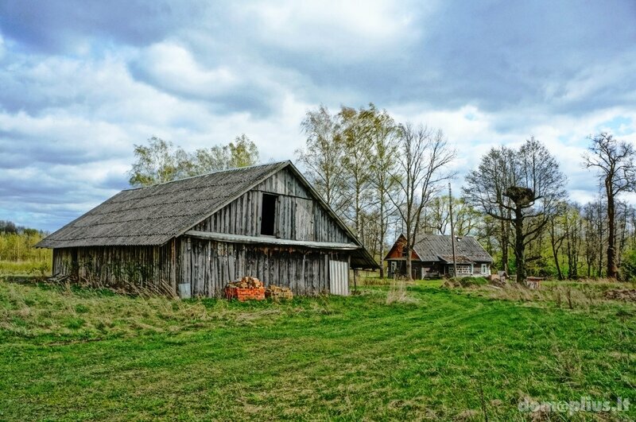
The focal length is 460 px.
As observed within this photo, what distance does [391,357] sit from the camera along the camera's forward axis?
8.45 metres

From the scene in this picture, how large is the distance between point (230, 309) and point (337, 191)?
23.1 metres

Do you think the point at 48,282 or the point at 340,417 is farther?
the point at 48,282

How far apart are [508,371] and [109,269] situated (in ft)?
57.9

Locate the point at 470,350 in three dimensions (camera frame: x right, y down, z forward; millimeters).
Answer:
(2911, 2660, 8781)

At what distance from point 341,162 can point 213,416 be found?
31.5 meters

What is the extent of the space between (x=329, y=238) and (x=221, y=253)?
19.8ft

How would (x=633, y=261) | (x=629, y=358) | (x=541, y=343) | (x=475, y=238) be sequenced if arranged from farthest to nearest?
(x=475, y=238), (x=633, y=261), (x=541, y=343), (x=629, y=358)

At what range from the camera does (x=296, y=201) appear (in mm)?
20969

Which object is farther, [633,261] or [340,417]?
[633,261]

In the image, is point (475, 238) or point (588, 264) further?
point (475, 238)

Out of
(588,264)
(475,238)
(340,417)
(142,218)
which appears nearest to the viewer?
(340,417)

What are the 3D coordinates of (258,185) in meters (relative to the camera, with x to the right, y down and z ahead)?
(-2.51, -1.08, 19.47)

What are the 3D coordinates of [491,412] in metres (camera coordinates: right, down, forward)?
(1.94, 2.25, 5.12)

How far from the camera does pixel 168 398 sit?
616cm

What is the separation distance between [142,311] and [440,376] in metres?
8.90

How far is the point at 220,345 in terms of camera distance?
9.70m

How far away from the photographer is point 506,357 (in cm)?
803

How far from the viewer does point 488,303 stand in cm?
1900

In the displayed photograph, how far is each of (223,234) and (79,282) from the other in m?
8.50

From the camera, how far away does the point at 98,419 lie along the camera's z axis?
539cm

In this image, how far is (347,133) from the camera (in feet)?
118

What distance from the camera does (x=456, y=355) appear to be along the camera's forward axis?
834cm
